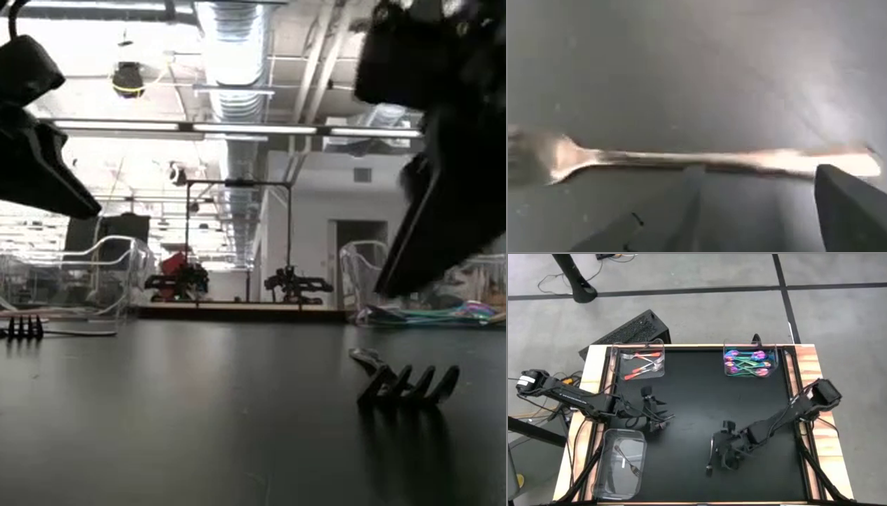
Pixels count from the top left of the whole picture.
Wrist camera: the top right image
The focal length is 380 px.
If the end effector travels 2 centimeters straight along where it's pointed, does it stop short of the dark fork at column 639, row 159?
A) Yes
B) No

A) Yes

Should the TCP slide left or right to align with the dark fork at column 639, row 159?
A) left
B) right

A) left

